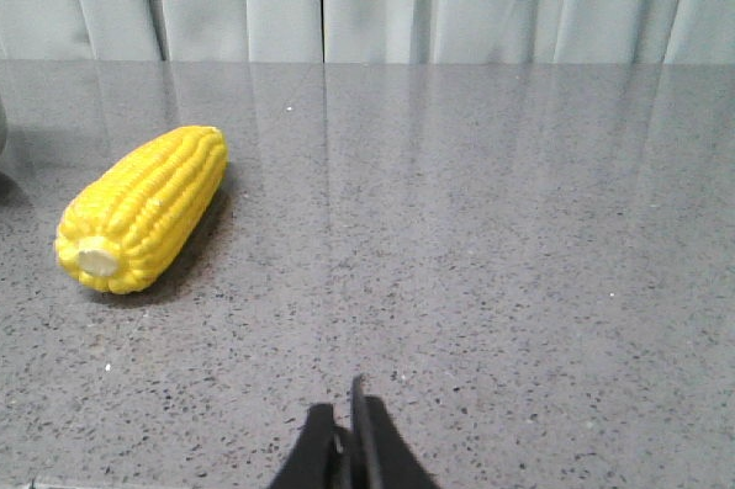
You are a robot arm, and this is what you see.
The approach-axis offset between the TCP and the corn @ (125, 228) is 154 mm.
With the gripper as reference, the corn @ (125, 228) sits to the left.
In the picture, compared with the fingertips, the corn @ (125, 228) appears higher.
